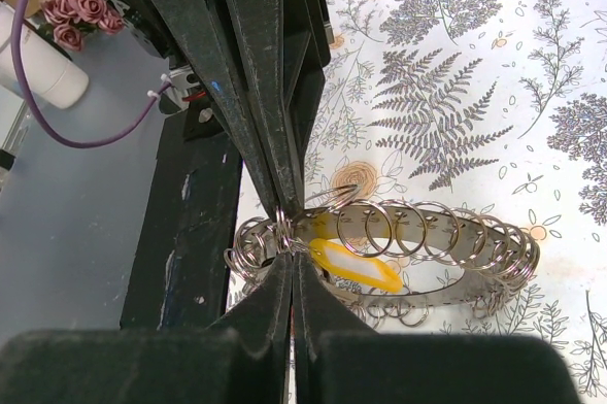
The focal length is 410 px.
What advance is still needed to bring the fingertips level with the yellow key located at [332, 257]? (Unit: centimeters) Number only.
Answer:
1.0
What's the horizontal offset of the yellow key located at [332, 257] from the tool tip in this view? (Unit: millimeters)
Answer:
right: 16
